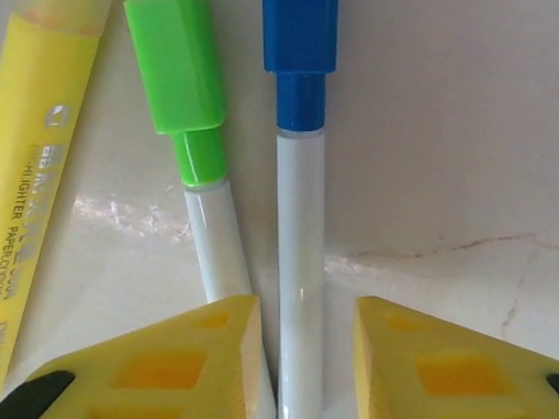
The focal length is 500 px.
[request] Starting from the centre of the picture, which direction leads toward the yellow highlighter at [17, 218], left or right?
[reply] Left
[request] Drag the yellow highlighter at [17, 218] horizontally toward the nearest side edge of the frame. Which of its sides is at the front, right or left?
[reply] Left
